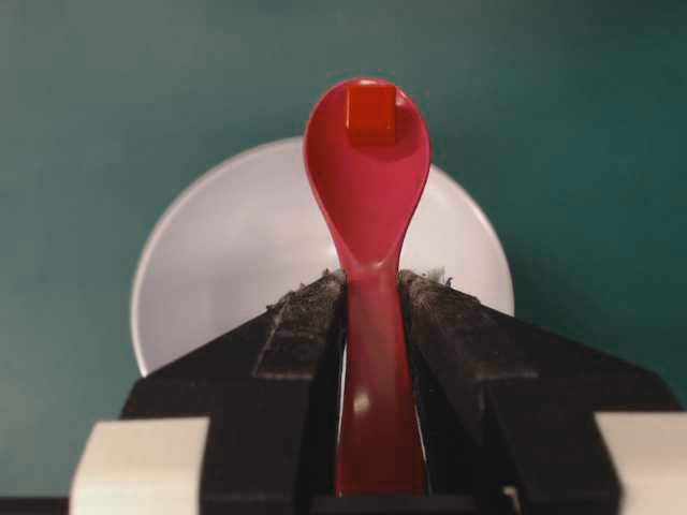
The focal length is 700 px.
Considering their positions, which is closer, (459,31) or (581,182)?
(581,182)

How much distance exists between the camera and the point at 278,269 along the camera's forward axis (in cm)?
34.4

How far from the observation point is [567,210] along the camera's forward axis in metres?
0.376

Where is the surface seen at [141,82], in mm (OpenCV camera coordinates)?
(-121, -114, 428)

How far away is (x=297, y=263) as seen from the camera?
0.347m

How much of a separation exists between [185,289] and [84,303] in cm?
8.2

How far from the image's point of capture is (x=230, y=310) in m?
0.325

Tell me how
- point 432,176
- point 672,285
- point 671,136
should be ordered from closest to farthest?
point 432,176
point 672,285
point 671,136

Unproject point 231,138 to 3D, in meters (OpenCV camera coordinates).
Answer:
(-0.063, -0.075, 0.405)

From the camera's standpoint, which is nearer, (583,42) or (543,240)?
(543,240)

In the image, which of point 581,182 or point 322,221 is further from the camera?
point 581,182

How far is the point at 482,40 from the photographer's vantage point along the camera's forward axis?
17.22 inches

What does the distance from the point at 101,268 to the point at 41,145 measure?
0.095m

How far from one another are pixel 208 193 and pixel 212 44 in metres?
0.170

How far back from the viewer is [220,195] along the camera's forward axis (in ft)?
1.038

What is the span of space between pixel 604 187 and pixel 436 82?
0.117 metres

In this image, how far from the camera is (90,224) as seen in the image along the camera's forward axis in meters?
0.380

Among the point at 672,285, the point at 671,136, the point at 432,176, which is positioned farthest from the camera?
the point at 671,136

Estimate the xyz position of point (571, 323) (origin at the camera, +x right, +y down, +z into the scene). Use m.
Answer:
(0.115, 0.028, 0.345)

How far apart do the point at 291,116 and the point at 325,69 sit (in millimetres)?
42

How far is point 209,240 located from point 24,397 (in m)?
0.120

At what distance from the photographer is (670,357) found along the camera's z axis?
0.336 meters

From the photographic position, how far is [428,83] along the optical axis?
42.2 cm
